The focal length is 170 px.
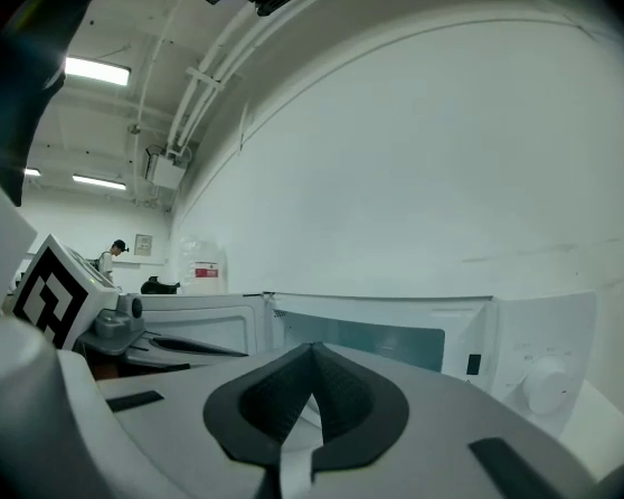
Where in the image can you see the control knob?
(546, 389)

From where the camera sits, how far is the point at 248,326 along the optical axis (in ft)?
0.961

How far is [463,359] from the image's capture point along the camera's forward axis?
0.114 metres

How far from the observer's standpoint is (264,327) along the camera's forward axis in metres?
0.311

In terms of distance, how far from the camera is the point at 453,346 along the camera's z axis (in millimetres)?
125

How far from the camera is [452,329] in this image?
0.130 metres

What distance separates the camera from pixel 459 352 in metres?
0.119

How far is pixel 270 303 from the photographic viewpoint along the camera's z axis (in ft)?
1.059

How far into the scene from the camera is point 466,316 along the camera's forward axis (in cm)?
12.2
